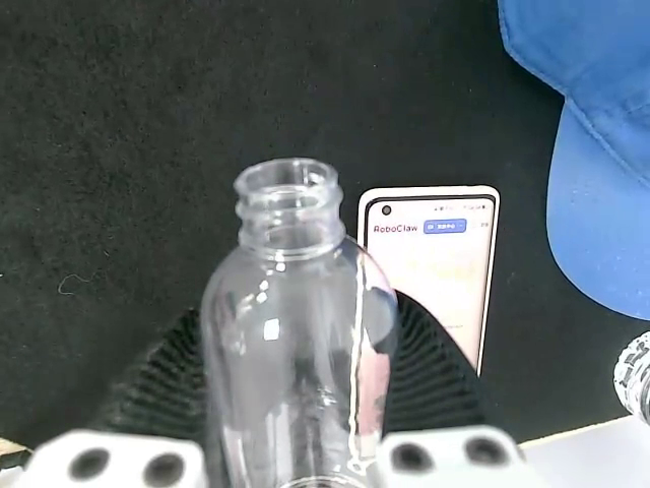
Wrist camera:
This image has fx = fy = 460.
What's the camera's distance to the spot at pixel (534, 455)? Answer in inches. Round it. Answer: 11 inches.
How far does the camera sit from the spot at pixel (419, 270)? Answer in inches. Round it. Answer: 9 inches.
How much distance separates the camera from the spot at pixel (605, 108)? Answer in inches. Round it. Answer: 8 inches.
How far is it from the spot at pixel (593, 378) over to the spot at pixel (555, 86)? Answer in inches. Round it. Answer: 7 inches.
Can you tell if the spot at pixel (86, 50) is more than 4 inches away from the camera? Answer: Yes.
